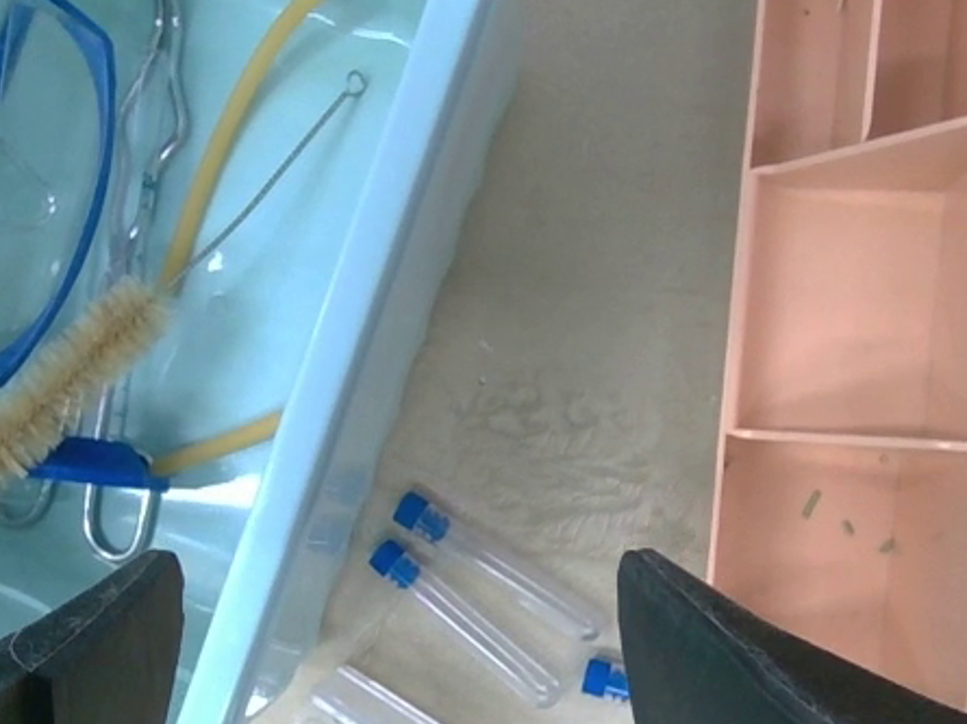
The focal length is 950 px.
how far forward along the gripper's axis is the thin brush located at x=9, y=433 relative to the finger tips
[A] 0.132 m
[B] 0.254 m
[A] 0.132 m
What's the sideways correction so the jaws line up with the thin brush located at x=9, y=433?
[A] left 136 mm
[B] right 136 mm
[A] left 136 mm
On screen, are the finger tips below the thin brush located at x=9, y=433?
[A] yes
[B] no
[A] yes
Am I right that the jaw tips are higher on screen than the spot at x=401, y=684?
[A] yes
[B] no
[A] yes
